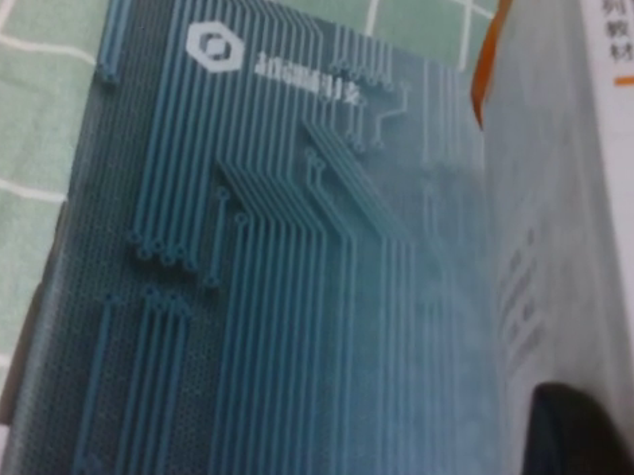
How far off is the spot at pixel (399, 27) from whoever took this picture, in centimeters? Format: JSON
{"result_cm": 33}
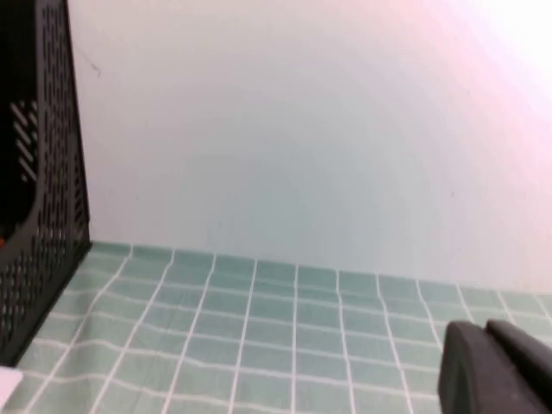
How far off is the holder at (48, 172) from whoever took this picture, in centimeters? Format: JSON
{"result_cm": 45}
